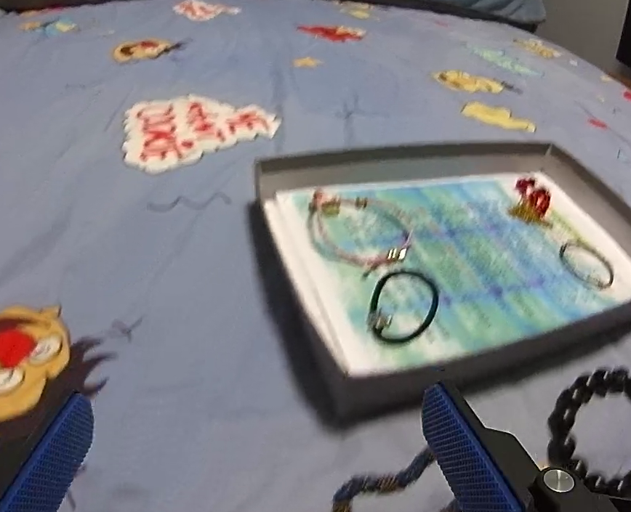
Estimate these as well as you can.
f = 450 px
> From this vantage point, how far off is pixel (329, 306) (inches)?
about 9.8 inches
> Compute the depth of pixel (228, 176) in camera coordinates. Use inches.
about 13.5 inches
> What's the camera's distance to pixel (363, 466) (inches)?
about 7.0 inches
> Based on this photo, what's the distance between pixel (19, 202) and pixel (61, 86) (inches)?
about 10.6 inches
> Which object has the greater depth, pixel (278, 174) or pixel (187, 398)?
pixel (278, 174)
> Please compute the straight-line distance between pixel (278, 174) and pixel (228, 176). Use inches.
about 1.8 inches
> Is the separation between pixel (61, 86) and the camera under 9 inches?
no
